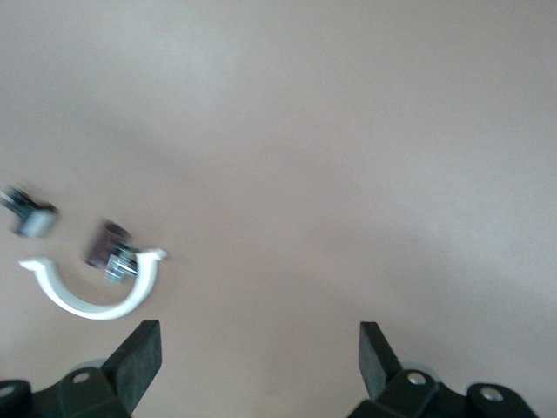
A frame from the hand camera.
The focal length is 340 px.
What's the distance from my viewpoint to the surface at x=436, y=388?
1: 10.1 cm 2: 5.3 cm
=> 1: 10.1 cm
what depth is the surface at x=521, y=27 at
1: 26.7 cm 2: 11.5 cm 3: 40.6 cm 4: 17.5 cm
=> 3: 40.6 cm
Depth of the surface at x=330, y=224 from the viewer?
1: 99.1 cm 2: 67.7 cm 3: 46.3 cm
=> 3: 46.3 cm
